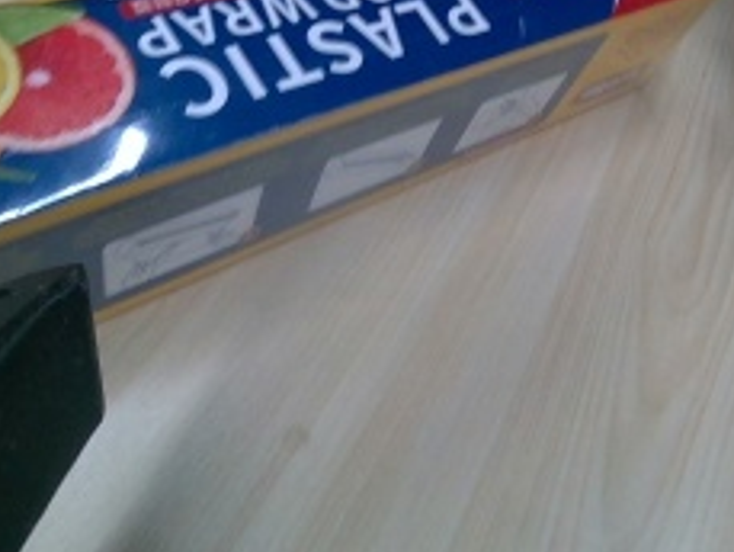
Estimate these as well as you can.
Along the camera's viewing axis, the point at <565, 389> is 18.9cm out.
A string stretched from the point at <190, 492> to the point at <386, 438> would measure 4.7cm.
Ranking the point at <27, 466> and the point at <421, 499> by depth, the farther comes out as the point at <421, 499>.
